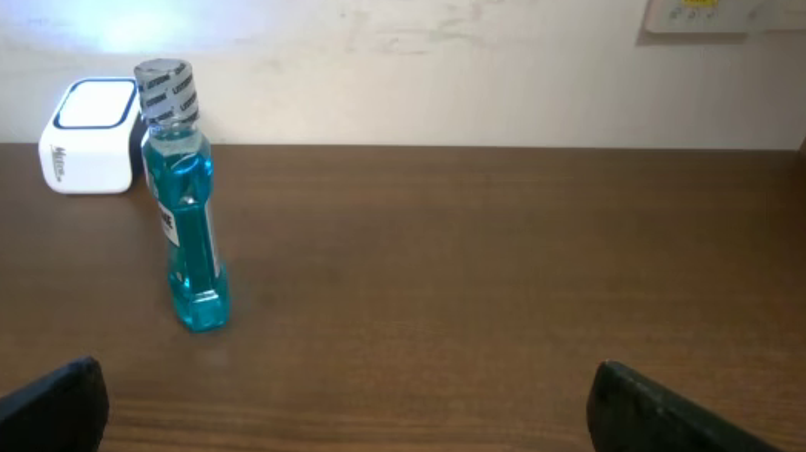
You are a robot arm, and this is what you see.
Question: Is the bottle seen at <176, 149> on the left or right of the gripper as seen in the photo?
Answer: left

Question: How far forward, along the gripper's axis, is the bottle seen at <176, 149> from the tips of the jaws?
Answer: 19.3 centimeters

